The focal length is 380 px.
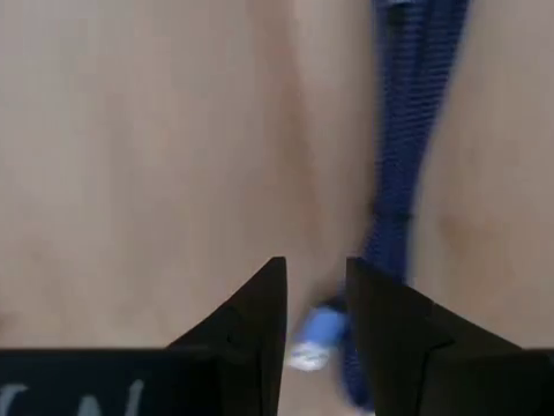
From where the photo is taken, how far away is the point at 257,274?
0.093 meters

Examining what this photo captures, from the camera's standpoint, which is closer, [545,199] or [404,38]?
[404,38]

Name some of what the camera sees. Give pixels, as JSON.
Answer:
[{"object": "cable", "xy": [409, 151]}]

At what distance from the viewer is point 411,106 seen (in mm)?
122

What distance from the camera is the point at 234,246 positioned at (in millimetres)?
142

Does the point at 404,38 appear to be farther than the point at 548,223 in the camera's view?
No

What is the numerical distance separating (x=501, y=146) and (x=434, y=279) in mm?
55

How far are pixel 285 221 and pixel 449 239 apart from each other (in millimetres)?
63

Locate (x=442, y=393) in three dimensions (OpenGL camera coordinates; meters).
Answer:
(0.025, -0.028, -0.055)

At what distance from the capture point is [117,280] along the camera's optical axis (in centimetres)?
14.5

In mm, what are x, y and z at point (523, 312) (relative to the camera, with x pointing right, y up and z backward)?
(99, -42, -147)

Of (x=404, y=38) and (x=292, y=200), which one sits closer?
(x=404, y=38)

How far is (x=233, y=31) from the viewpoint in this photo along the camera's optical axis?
0.128 meters

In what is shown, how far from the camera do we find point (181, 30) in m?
0.128

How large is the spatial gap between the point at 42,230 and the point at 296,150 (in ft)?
0.328

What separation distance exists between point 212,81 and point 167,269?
0.235ft

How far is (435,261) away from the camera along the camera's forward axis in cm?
14.3

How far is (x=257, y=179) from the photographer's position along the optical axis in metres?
0.137
